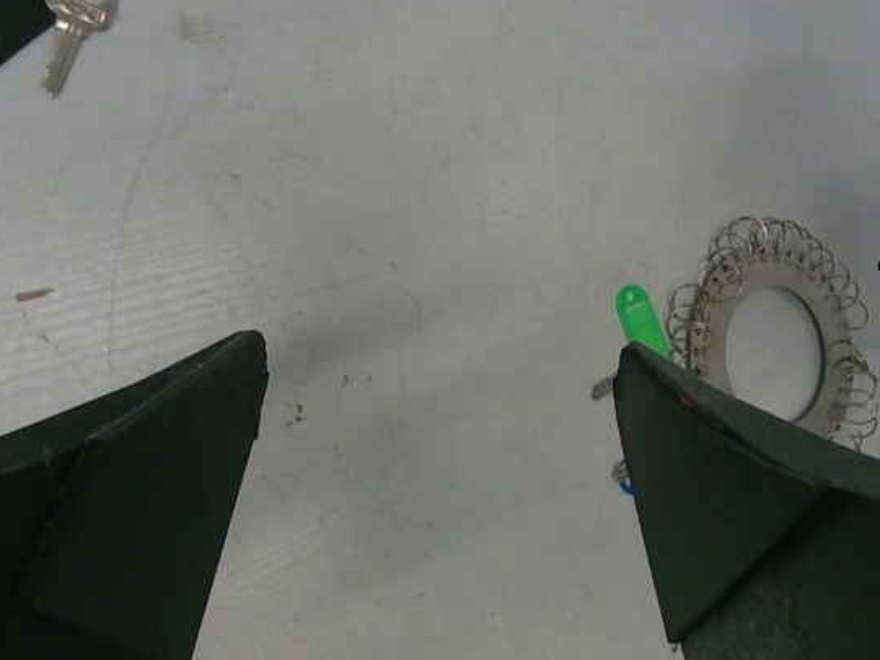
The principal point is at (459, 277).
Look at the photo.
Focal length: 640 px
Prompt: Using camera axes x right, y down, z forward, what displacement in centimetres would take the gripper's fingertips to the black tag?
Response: (-17.3, -12.0, 10.1)

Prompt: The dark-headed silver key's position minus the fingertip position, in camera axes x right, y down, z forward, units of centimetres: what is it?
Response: (-15.0, -13.0, 11.3)

